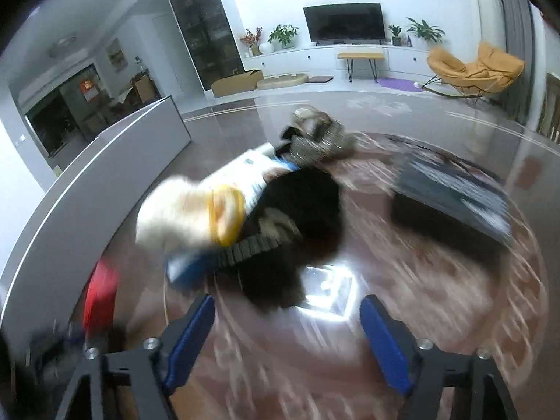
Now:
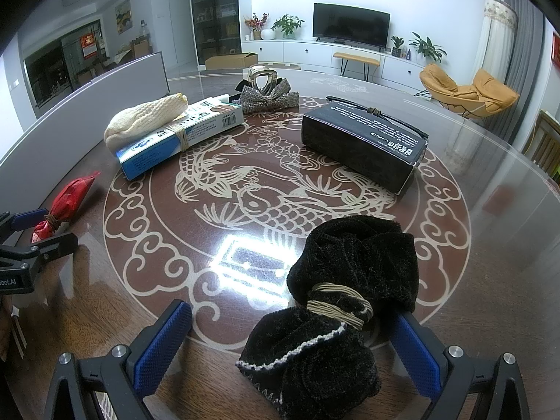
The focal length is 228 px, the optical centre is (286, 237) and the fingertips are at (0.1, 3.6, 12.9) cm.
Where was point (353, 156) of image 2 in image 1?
[447, 232]
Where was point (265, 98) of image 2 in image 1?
[321, 149]
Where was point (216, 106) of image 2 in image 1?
[268, 170]
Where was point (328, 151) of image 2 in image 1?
[417, 224]
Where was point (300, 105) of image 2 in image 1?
[358, 147]
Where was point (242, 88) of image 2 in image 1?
[291, 138]
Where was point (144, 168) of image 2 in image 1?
[205, 270]
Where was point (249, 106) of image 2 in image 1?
[305, 161]
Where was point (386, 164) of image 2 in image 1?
[482, 242]
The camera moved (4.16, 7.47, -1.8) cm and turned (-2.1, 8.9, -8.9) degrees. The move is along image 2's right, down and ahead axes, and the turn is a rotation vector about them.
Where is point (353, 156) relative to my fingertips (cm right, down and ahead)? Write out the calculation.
Same point in image 1: (447, 232)
Lens distortion: too large to triangulate
Depth by eye ≈ 17.5 cm
Right of the camera ≈ 5.6 cm
Down from the camera ≈ -6.7 cm
Offset = (right, down, depth) - fingertips = (5.6, -6.7, 17.5) - (0.1, 3.6, 12.9) = (5.5, -10.3, 4.6) cm
Between the fingers? no
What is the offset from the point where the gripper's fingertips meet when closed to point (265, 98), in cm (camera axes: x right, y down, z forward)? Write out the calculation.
Same point in image 1: (321, 149)
Lens distortion: too large to triangulate
Depth by eye ≈ 24.0 cm
Right of the camera ≈ -2.6 cm
Down from the camera ≈ -17.1 cm
Offset = (right, down, depth) - fingertips = (-2.6, -17.1, 24.0) - (0.1, 3.6, 12.9) = (-2.7, -20.7, 11.1) cm
Between the fingers? no
